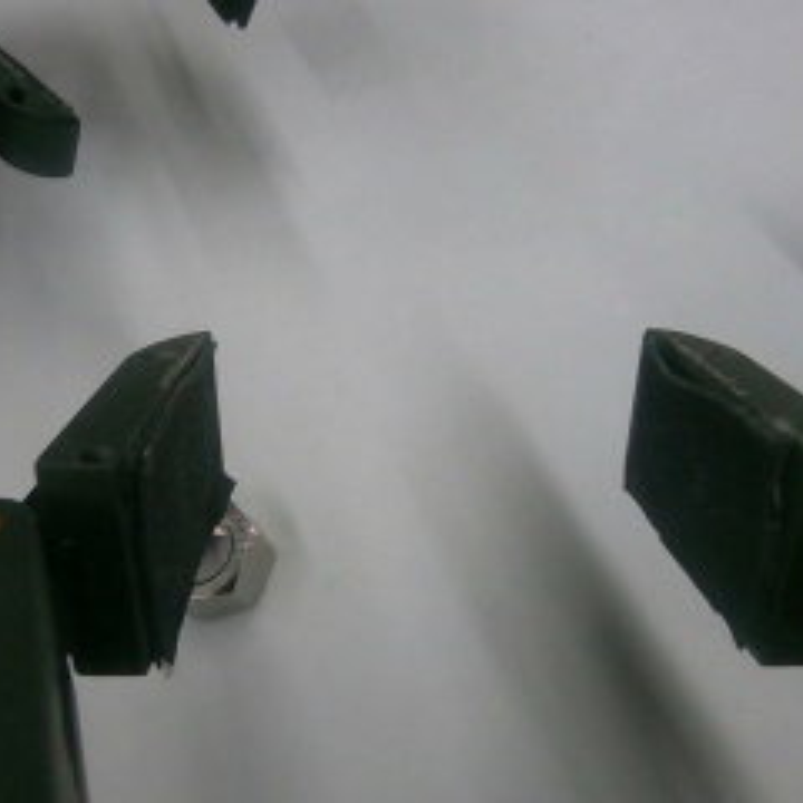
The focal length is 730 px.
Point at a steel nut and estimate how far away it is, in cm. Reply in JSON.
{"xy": [239, 560], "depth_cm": 13.6}
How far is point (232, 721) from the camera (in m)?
0.14
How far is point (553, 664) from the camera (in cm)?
12.8
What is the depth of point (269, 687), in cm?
13.6
